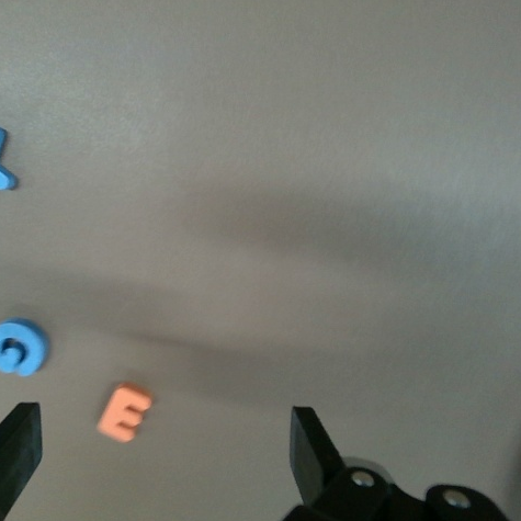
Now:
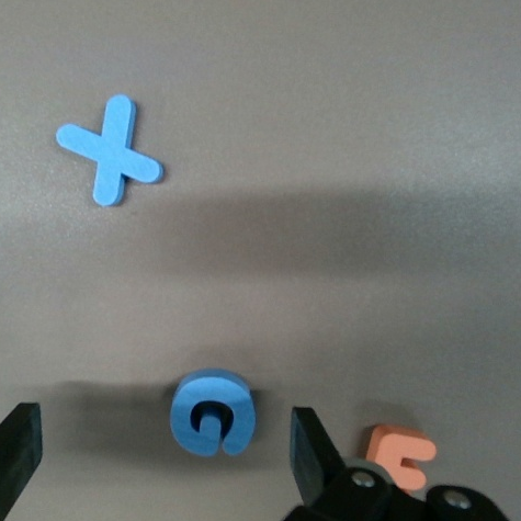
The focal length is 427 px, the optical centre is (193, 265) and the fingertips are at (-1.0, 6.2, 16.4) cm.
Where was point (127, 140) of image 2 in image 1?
out of view
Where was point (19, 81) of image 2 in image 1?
out of view
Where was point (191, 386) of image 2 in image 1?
[3, 327]
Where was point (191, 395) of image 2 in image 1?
[2, 332]
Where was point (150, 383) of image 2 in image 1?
out of view
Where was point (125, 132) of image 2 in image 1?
out of view
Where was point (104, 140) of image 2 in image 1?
out of view
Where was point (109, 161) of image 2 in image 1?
out of view
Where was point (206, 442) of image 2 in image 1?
[7, 364]
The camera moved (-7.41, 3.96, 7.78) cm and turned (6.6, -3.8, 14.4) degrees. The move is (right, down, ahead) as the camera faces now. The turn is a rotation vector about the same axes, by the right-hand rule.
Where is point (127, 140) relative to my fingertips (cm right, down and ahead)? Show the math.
Match in image 1: out of view, so can't triangulate
Depth ≈ 14.7 cm
Right of the camera = (x − centre x) × depth ÷ focal length = (127 − 193) × 14.7 ÷ 427 = -2.3 cm
Down from the camera = (y − centre y) × depth ÷ focal length = (140 − 265) × 14.7 ÷ 427 = -4.3 cm
From the fingertips = (right, down, depth) − fingertips = (-2.3, -4.3, 14.7) − (-1.0, 6.2, 16.4) = (-1.3, -10.5, -1.7) cm
Would closing now pinch that exact spot? no
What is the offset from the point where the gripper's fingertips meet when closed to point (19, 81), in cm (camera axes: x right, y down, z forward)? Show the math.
Match in image 1: out of view, so can't triangulate
Depth ≈ 15.2 cm
Right of the camera = (x − centre x) × depth ÷ focal length = (19 − 193) × 15.2 ÷ 427 = -6.2 cm
Down from the camera = (y − centre y) × depth ÷ focal length = (81 − 265) × 15.2 ÷ 427 = -6.5 cm
From the fingertips = (right, down, depth) − fingertips = (-6.2, -6.5, 15.2) − (-1.0, 6.2, 16.4) = (-5.2, -12.7, -1.2) cm
Would closing now pinch that exact spot? no
